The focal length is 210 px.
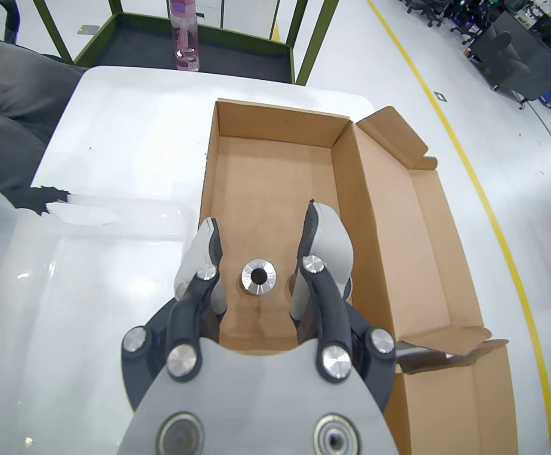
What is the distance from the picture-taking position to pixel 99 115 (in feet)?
1.091

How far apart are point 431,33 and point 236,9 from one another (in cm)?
290.2

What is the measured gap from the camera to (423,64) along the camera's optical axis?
201.7 cm

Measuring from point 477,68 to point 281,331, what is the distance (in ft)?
13.599

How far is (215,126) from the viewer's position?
0.973 ft

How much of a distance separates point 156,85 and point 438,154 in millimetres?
1818

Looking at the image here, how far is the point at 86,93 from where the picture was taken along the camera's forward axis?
13.58 inches

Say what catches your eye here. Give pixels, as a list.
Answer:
- silver metal ring (258, 278)

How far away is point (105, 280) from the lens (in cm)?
24.8

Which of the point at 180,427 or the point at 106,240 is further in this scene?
the point at 106,240

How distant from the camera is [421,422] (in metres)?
0.193

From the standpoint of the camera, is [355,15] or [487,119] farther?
[355,15]

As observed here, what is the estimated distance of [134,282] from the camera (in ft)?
0.830

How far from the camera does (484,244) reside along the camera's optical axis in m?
1.225

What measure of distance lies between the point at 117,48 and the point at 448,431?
121.0 cm

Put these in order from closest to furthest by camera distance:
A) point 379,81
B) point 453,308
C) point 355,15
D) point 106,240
point 106,240 < point 453,308 < point 379,81 < point 355,15

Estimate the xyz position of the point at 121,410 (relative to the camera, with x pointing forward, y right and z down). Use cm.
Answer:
(20.4, -16.2, 20.6)

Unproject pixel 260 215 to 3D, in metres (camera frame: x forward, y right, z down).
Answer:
(0.311, -0.017, -0.007)
